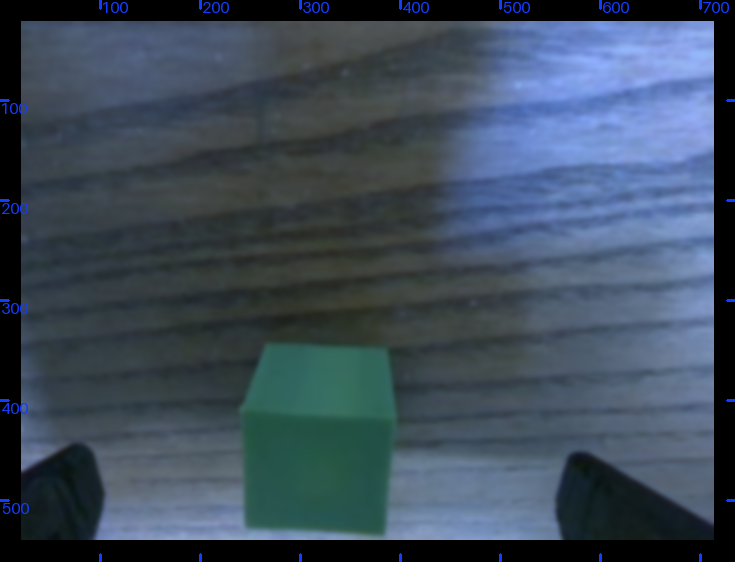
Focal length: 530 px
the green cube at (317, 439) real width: 25 millimetres
